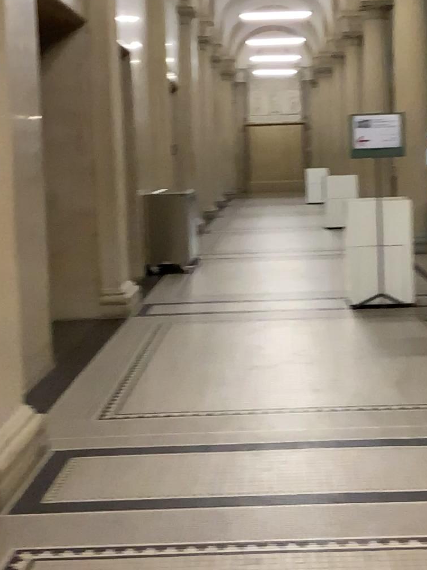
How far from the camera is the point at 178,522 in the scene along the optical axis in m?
3.75

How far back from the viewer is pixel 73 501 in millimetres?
4036

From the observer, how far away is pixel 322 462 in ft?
14.1

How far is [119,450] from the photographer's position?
15.3 ft

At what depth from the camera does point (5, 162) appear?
13.6 ft

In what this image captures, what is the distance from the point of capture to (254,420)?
16.3 ft

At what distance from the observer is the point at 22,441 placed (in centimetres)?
447

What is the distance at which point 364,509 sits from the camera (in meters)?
3.75
